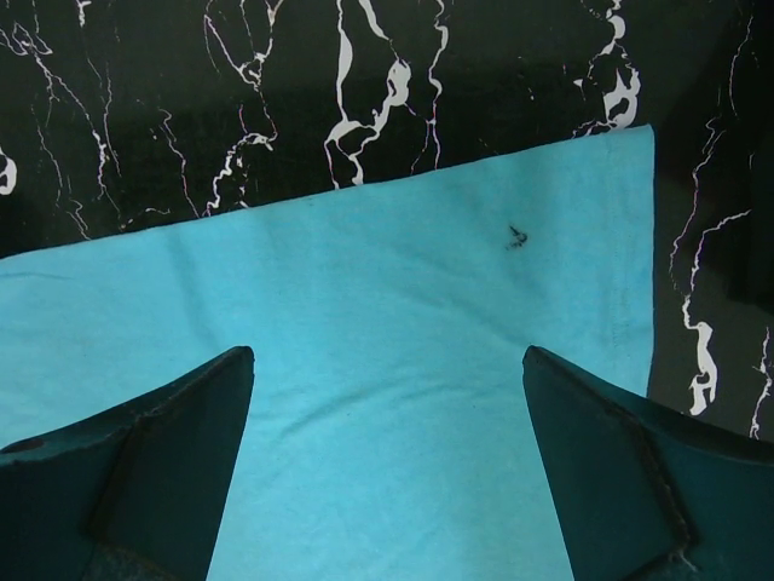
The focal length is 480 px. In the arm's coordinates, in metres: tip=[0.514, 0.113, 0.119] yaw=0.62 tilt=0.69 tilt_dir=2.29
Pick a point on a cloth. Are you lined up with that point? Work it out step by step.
Cloth: at (391, 303)
Spot straight below the gripper: (404, 297)
Gap right in the picture: about -0.007 m
Gap up in the picture: about -0.003 m
Picture right, in the arm's axes = (cos(yaw), sin(yaw)) = (cos(0.62), sin(0.62)) = (0.814, 0.581)
Picture up, in the arm's axes = (-sin(yaw), cos(yaw)) = (-0.581, 0.814)
Move = gap right * picture right + gap up * picture up = -0.007 * (0.814, 0.581) + (-0.003) * (-0.581, 0.814) = (-0.004, -0.007) m
New position = tip + move = (0.514, 0.113) + (-0.004, -0.007) = (0.510, 0.106) m
Length of the move = sqrt((-0.004)^2 + (-0.007)^2) = 0.008 m
Lined up (within 0.02 m)? 0.008 < 0.02, so yes
